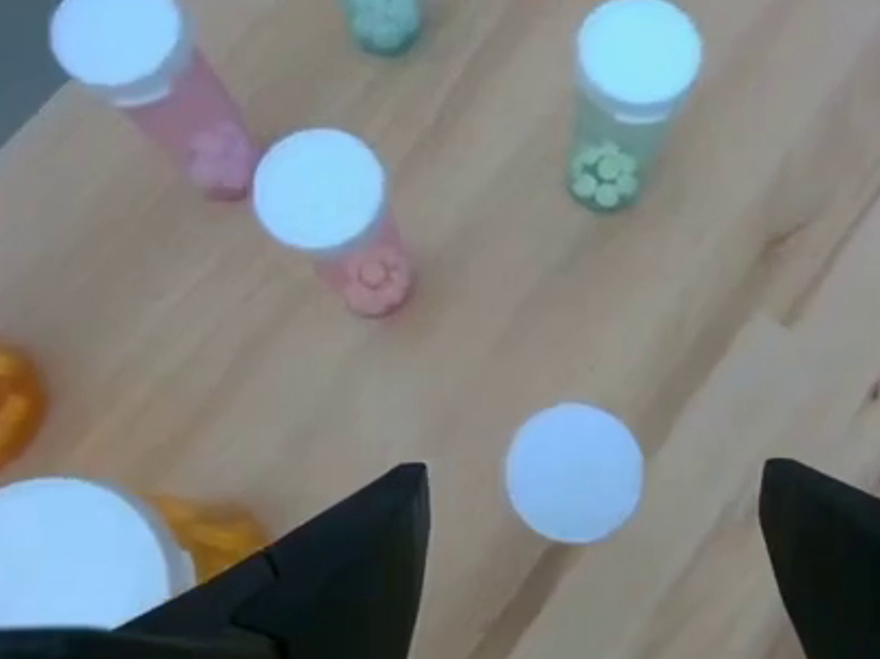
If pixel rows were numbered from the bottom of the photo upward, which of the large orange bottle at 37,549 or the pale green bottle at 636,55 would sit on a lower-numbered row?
the large orange bottle
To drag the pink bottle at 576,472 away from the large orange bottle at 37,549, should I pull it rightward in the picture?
yes
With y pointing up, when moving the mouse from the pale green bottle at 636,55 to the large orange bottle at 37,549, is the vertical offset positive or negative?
negative
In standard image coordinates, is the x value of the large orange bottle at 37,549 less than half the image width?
yes
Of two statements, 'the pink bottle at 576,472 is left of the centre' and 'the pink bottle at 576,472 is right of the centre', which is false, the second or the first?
the first
